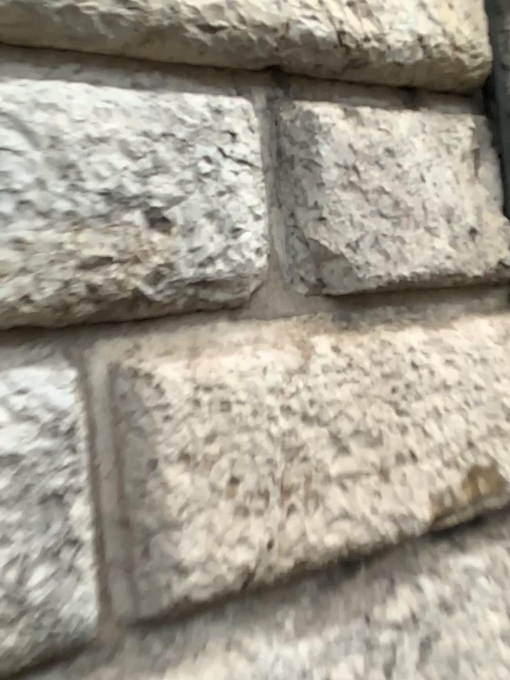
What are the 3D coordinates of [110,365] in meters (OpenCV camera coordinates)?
(-0.21, 0.04, 1.26)

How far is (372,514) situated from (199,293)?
0.47 meters

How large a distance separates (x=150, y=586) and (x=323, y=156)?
76cm

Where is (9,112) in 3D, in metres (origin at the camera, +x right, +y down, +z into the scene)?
(-0.33, -0.31, 1.14)

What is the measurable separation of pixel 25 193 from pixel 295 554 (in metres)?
0.69

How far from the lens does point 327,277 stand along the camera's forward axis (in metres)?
1.51

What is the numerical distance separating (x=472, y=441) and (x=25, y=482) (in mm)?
877

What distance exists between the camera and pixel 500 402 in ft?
5.50

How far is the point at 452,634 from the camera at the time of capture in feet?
5.05

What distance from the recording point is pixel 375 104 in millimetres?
1664

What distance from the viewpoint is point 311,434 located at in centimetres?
138

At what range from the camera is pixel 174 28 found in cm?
133

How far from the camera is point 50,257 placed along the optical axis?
116cm

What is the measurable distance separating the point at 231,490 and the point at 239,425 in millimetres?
98

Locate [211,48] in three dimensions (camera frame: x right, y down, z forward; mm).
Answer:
(-73, -485, 1390)

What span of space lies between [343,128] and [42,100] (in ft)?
1.83

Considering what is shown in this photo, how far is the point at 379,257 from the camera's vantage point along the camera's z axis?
1548 millimetres

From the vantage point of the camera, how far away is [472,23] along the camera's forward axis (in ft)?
5.79
